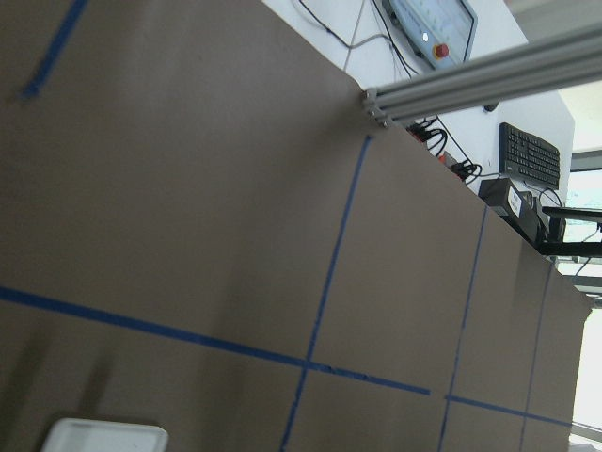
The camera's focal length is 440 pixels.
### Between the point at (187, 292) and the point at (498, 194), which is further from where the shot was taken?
I think the point at (498, 194).

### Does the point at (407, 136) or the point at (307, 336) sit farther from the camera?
I think the point at (407, 136).

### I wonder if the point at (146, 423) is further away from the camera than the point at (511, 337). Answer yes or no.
no

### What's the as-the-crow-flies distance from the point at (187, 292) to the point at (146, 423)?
Roughly 12.9 cm in a straight line.

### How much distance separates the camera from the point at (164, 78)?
Estimated at 43.4 cm.

